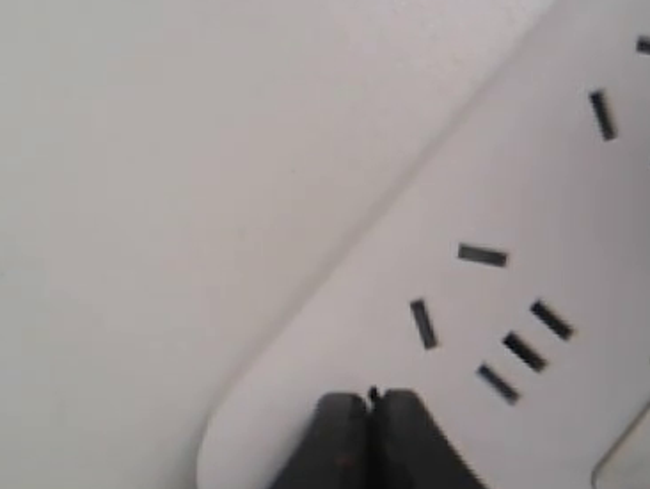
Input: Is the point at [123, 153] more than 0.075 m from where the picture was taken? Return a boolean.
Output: true
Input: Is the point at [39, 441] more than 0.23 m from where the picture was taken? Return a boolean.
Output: false
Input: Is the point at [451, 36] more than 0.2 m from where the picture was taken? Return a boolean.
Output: false
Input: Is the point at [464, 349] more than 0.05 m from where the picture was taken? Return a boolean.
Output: true
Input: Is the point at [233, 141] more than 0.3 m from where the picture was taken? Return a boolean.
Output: false
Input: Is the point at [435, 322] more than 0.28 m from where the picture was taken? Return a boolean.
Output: false
